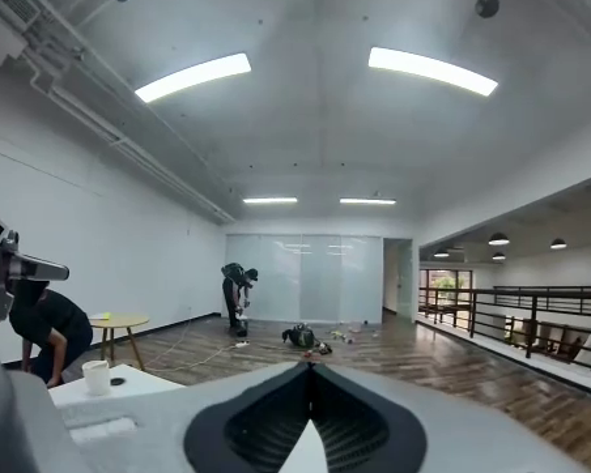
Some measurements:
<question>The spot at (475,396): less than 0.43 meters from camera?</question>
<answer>No</answer>
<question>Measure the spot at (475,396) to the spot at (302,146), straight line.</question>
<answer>About 4.20 meters.</answer>
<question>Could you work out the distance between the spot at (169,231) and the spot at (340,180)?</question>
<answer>Just about 3.68 meters.</answer>
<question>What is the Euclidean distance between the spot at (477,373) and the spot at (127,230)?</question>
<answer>That's roughly 4.84 meters.</answer>
